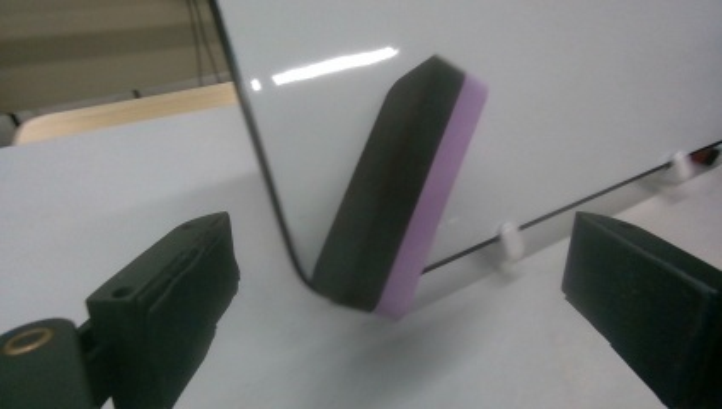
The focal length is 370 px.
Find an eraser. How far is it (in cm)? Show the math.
Pixel: (401, 193)
Endpoints: (352, 307), (450, 63)
Size in the image = sqrt((450 - 352)^2 + (307 - 63)^2) = 263 px
Physical size ≈ 10.4 cm
Distance = focal length * physical size / size in the image = 370 * 10.4 / 263 = 14.6 cm
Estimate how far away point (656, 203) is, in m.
0.283
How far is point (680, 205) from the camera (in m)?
0.283
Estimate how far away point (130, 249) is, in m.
0.239
